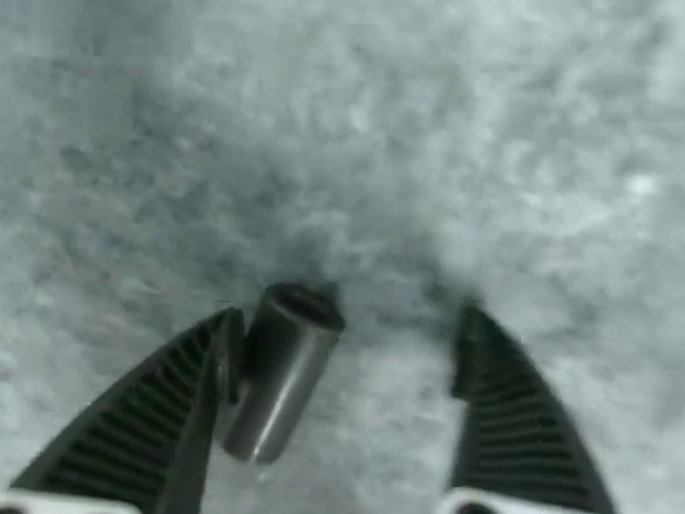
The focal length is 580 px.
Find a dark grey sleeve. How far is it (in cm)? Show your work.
Position in the image: (283, 368)
Opposite edges: (246, 461), (310, 290)
Size in the image = √((310 − 246)² + (461 − 290)²) = 183 px
True size ≈ 3.7 cm
Distance = focal length × true size / size in the image = 580 × 3.7 / 183 = 11.7 cm
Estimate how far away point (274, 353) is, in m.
0.115
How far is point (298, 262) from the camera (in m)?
0.122
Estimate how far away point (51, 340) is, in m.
0.139
